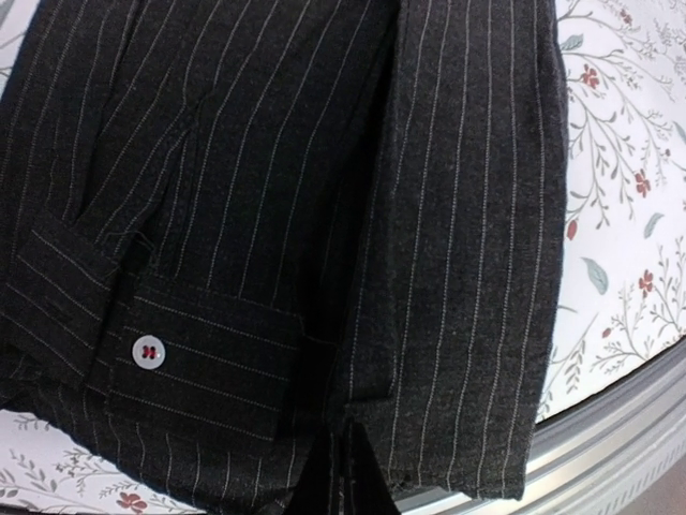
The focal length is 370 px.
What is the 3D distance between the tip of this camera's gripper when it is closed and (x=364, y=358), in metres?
0.036

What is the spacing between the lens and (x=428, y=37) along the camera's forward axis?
0.401 ft

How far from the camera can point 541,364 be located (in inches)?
5.17

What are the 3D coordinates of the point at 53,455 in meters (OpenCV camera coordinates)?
(-0.135, 0.095, 0.117)

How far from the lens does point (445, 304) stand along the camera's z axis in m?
0.128

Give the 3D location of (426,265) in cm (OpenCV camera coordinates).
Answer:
(3.1, 0.5, 12.7)

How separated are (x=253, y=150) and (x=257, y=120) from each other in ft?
0.036

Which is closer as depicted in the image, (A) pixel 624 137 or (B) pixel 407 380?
(B) pixel 407 380

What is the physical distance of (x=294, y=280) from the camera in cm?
12.5

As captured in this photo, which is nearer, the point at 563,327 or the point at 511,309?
the point at 511,309

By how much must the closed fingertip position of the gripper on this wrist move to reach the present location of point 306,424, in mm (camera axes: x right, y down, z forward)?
(-13, 13, 33)

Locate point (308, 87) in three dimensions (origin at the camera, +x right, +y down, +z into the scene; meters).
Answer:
(-0.011, -0.059, 0.121)

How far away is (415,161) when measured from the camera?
125 mm

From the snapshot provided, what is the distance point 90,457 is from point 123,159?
5.16 inches

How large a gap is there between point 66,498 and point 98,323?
0.355 feet

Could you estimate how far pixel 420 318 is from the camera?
0.417 feet

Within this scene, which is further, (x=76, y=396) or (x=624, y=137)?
(x=624, y=137)

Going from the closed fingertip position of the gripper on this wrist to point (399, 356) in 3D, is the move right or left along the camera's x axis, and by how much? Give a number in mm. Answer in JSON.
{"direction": "right", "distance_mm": 21}

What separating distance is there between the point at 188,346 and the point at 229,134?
75 millimetres

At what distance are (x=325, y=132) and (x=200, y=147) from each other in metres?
0.044

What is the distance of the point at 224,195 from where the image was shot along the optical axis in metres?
0.119

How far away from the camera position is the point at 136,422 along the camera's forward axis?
11.2 centimetres

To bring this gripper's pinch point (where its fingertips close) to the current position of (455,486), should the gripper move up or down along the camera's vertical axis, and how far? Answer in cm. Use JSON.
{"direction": "down", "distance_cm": 4.9}

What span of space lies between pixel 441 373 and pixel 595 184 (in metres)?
0.133

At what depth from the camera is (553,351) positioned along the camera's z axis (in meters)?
0.161
